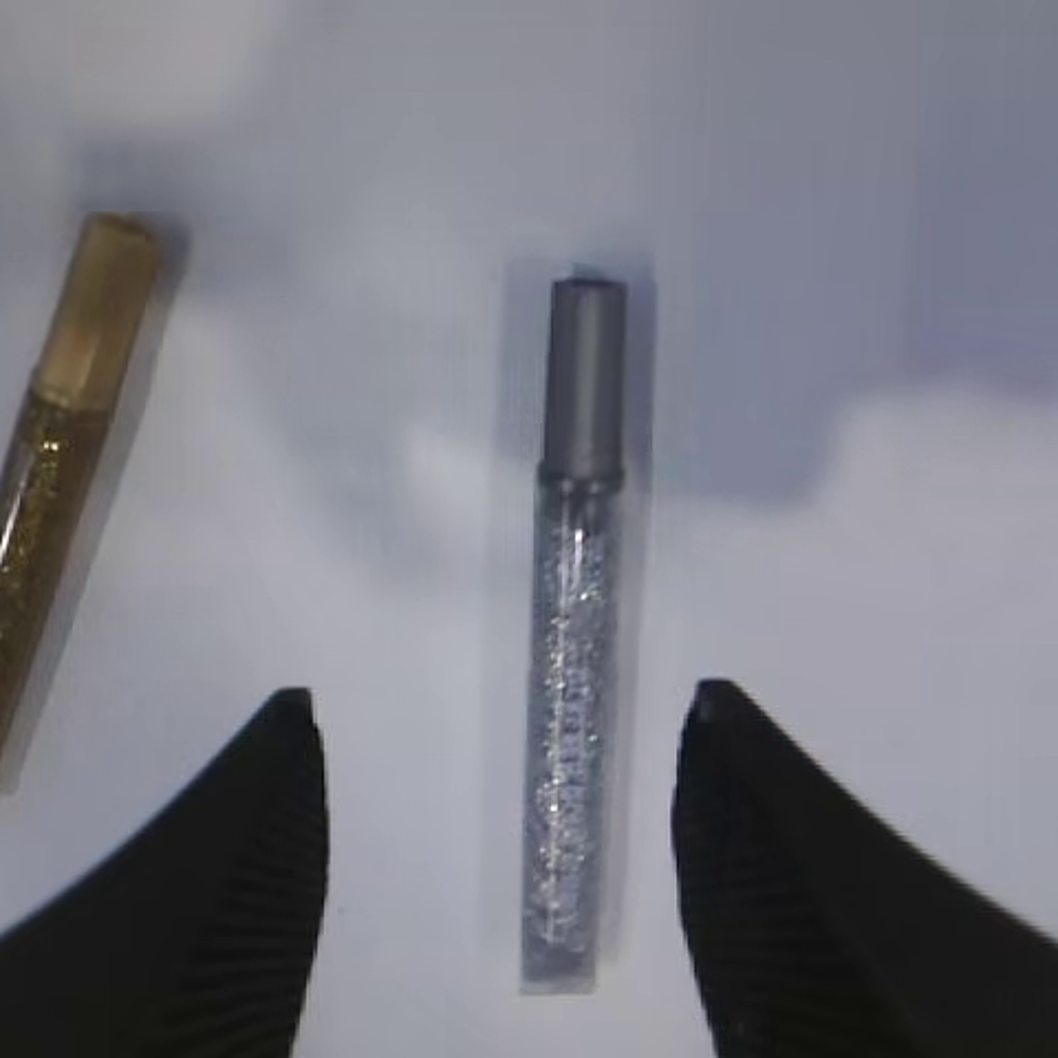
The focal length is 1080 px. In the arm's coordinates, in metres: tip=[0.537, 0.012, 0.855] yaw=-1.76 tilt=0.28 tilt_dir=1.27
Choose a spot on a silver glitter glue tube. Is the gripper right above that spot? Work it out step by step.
Silver glitter glue tube: at (571, 640)
Going straight down, the gripper lands at: (576, 524)
Error right in the picture ≈ 0.000 m
Error up in the picture ≈ -0.018 m
Picture right, in the arm's axes = (cos(yaw), sin(yaw)) = (cos(-1.76), sin(-1.76)) = (-0.188, -0.982)
Picture up, in the arm's axes = (-sin(yaw), cos(yaw)) = (0.982, -0.188)
Move = error right * picture right + error up * picture up = 0.000 * (-0.188, -0.982) + (-0.018) * (0.982, -0.188) = (-0.018, 0.003) m
Goal = tip + move = (0.537, 0.012) + (-0.018, 0.003) = (0.519, 0.015) m
Distance to move = sqrt((-0.018)^2 + 0.003^2) = 0.018 m
Lined up (within 0.02 m)? 0.018 < 0.02, so yes
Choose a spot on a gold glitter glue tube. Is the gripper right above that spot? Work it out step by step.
Gold glitter glue tube: at (23, 563)
Going straight down, the gripper lands at: (576, 524)
Error right in the picture ≈ -0.101 m
Error up in the picture ≈ -0.019 m
Picture right, in the arm's axes = (cos(yaw), sin(yaw)) = (cos(-1.76), sin(-1.76)) = (-0.188, -0.982)
Picture up, in the arm's axes = (-sin(yaw), cos(yaw)) = (0.982, -0.188)
Move = error right * picture right + error up * picture up = -0.101 * (-0.188, -0.982) + (-0.019) * (0.982, -0.188) = (0.000, 0.103) m
Goal = tip + move = (0.537, 0.012) + (0.000, 0.103) = (0.537, 0.115) m
Distance to move = sqrt(0.000^2 + 0.103^2) = 0.103 m
Lined up (within 0.02 m)? 0.103 >= 0.02, so no
